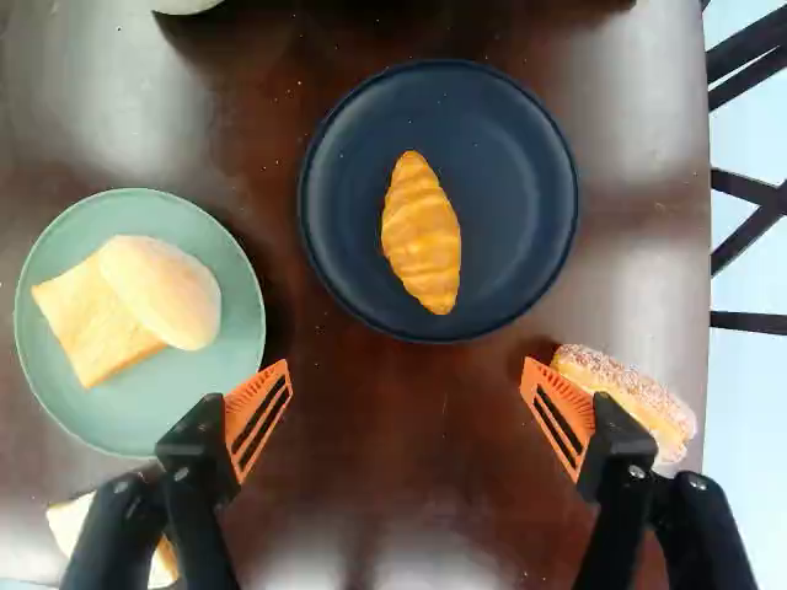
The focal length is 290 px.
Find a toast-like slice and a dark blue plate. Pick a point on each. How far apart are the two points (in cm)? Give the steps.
Toast-like slice: pixel (102, 338), depth: about 27.2 cm
Dark blue plate: pixel (496, 148), depth: about 27.9 cm
Gap in the image plane: about 41.6 cm
Depth gap = 27.9 - 27.2 = 0.7 cm
Straight-line distance = sqrt(gap in the image plane^2 + depth gap^2) = sqrt(41.6^2 + 0.7^2) = 41.6 cm
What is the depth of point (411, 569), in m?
0.301
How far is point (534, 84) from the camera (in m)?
0.279
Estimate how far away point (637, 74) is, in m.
0.276
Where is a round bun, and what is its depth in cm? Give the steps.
Pixel: (162, 283)
Edges: (135, 315), (193, 257)
Span in the image = sqrt((193 - 135)^2 + (315 - 257)^2) = 82 px
Actual span: about 6.5 cm
Depth = focal length * actual span / span in the image = 290 * 6.5 / 82 = 23.0 cm
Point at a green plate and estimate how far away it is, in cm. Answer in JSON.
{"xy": [121, 414], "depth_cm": 29.1}
